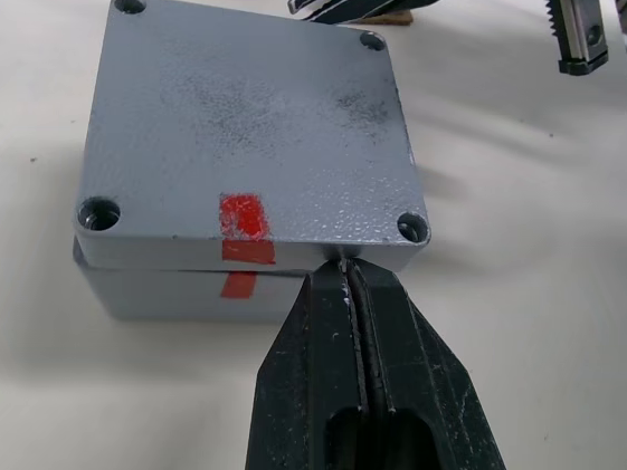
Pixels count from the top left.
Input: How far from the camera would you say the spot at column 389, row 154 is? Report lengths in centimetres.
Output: roughly 11.0 centimetres
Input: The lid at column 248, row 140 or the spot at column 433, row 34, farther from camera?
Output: the spot at column 433, row 34
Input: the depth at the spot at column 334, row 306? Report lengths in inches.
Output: roughly 3.0 inches
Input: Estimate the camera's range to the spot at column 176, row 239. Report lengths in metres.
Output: roughly 0.088 metres
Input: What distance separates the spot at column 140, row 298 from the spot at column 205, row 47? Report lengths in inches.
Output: roughly 2.6 inches
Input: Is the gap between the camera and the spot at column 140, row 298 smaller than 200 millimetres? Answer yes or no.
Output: yes
